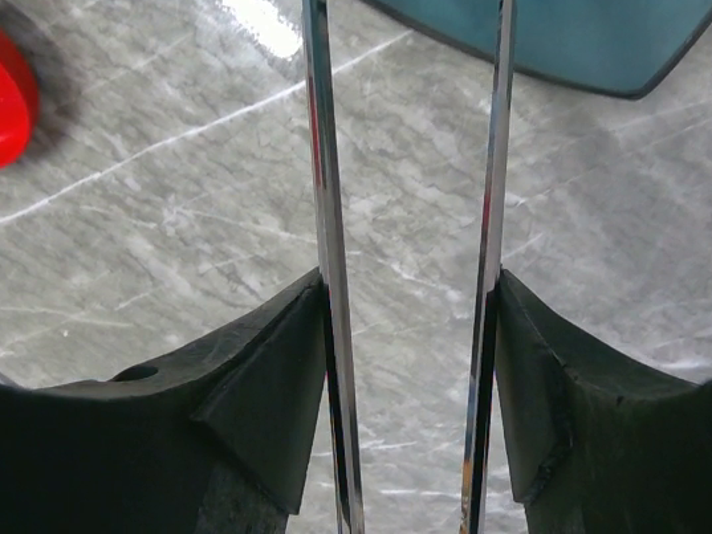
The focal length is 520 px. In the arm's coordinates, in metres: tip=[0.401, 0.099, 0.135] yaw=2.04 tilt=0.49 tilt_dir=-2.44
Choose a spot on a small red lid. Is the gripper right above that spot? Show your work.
Small red lid: pixel (16, 93)
Where the gripper would land: (450, 154)
Gap right in the image ≈ -0.205 m
Gap up in the image ≈ 0.033 m
Image right, in the arm's axes = (cos(yaw), sin(yaw)) = (cos(2.04), sin(2.04)) = (-0.452, 0.892)
Image up, in the arm's axes = (-sin(yaw), cos(yaw)) = (-0.892, -0.452)
Move = gap right × image right + gap up × image up = -0.205 × (-0.452, 0.892) + 0.033 × (-0.892, -0.452) = (0.063, -0.198) m
New position = tip + move = (0.401, 0.099) + (0.063, -0.198) = (0.464, -0.099) m
Distance to move = √(0.063² + (-0.198)²) = 0.208 m
Lined up (within 0.02 m)? 0.208 ≥ 0.02, so no
